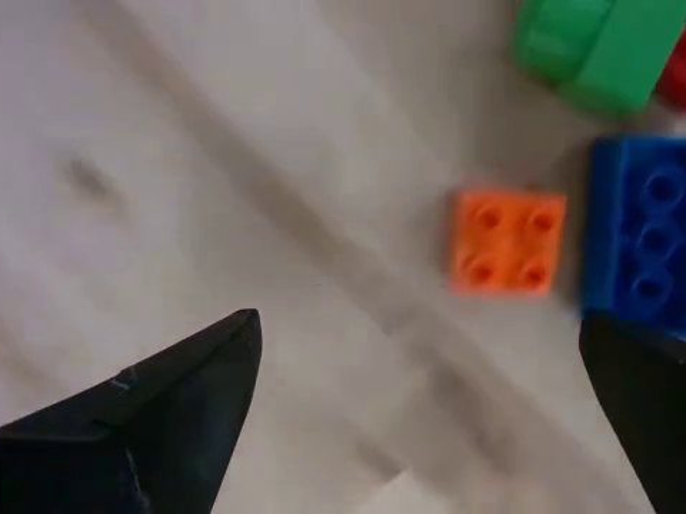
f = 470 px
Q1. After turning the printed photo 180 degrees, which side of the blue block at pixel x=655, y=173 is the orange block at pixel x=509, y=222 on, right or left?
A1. right

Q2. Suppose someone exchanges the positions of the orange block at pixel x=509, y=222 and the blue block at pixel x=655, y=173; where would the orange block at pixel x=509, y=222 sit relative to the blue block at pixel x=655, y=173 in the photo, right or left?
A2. right

